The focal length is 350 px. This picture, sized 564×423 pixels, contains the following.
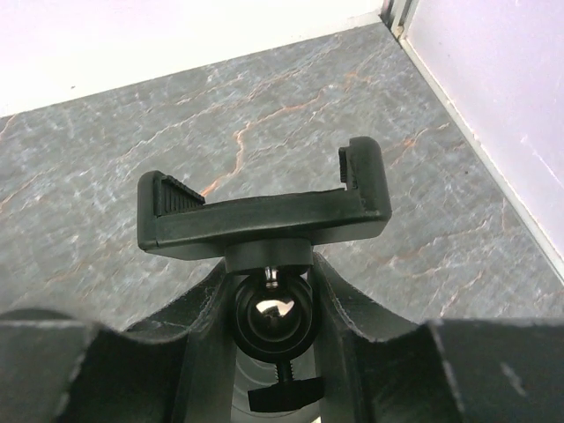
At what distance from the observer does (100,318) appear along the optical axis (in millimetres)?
268

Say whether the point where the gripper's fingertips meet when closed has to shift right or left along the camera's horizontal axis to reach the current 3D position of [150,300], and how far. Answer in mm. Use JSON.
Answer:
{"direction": "left", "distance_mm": 102}

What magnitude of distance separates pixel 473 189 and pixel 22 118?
45.0cm

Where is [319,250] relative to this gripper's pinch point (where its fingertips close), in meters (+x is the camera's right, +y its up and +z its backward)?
(0.035, -0.012, -0.141)

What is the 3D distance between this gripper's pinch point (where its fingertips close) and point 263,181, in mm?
177

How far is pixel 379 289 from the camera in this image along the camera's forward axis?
276 mm

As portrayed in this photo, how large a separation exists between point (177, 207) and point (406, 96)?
321 mm

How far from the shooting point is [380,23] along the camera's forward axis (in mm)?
408

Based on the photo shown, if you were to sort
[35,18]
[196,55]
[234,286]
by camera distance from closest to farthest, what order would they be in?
[234,286] < [35,18] < [196,55]

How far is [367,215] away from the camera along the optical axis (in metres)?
0.095

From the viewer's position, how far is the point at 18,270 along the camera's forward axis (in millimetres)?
284

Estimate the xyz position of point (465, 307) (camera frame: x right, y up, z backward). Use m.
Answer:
(0.147, -0.075, -0.270)

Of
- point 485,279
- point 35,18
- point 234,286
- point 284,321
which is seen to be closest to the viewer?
point 284,321

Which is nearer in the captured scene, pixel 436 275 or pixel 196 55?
pixel 436 275

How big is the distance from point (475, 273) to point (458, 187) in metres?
0.081

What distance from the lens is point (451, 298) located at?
0.897ft

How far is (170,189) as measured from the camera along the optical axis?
0.365 ft

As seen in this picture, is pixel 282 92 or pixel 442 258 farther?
pixel 282 92

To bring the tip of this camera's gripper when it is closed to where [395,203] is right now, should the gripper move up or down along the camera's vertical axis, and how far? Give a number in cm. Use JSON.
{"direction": "up", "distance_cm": 2.9}

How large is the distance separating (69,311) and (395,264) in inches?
10.43

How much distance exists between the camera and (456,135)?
1.112ft

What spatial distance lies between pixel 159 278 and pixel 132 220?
60 millimetres

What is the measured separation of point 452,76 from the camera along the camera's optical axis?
14.76 inches

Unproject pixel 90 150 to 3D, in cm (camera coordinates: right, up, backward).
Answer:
(-18.5, 6.0, -33.3)

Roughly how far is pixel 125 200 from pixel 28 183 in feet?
0.317

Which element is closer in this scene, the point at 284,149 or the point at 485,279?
the point at 485,279

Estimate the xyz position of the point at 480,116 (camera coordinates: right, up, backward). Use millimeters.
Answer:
(206, 98, -351)
